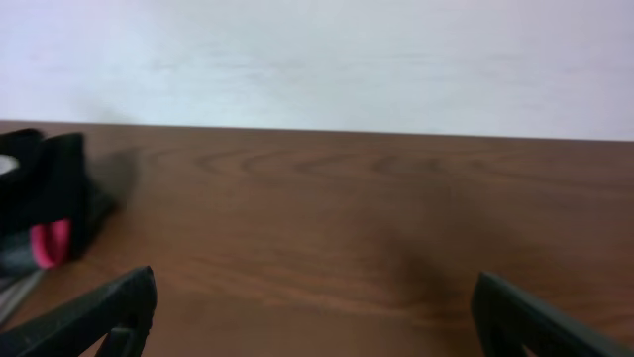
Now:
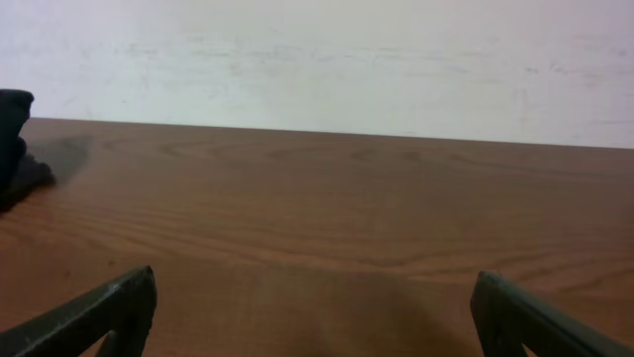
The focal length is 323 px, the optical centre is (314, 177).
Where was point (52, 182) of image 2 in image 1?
[116, 208]
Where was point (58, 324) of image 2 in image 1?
on the gripper
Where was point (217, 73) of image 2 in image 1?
[239, 82]
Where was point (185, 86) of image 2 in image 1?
[211, 94]
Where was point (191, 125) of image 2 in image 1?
[222, 126]
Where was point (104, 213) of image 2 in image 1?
[163, 247]
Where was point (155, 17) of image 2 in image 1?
[171, 33]
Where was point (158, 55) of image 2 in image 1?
[181, 67]
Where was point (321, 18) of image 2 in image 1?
[339, 27]
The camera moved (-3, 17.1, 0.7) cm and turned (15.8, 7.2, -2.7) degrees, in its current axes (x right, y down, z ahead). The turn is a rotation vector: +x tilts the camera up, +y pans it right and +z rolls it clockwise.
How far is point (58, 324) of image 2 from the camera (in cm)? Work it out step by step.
Same point in image 1: it moves with the camera, so can't triangulate
Estimated depth ≈ 6.1 cm
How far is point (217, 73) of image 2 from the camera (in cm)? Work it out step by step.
Same point in image 1: (239, 82)
Lens distortion: small
Without the rotation = (239, 82) rotated by (-15.8, -7.2, 2.7) degrees = (201, 168)
Parallax in y = 168 - 73 = 95 px
Pixels from centre = 168 - 177 = -9 px
Depth = (focal length * move down - pixels from centre * move ahead) / parallax = (323 * 17.1 - (-9) * 0.7) / 95 = (5523.3 - (-6.3)) / 95 = 5529.6 / 95 = 58.2 cm
